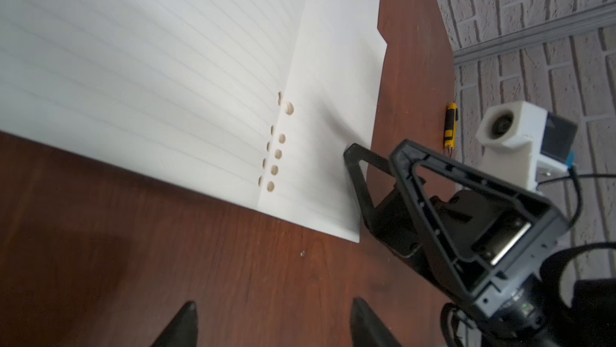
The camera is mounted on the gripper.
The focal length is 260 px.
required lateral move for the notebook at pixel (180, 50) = left
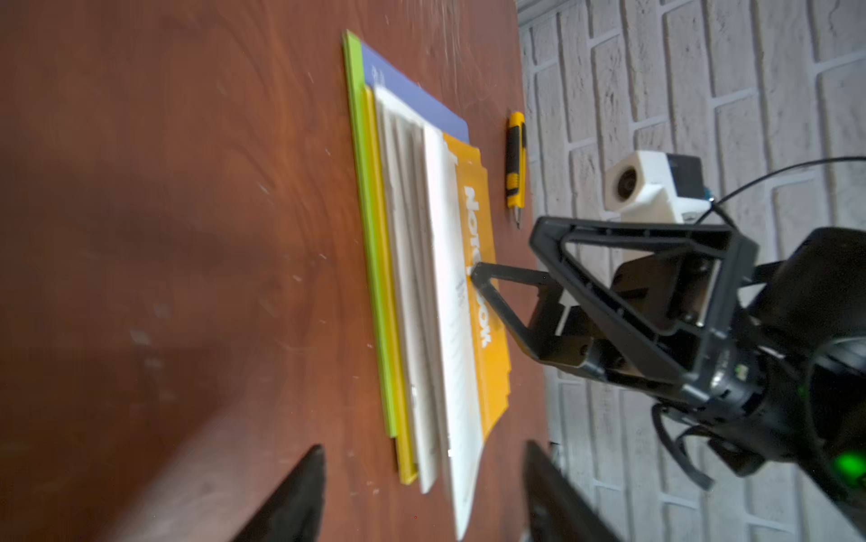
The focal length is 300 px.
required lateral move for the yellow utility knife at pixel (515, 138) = right
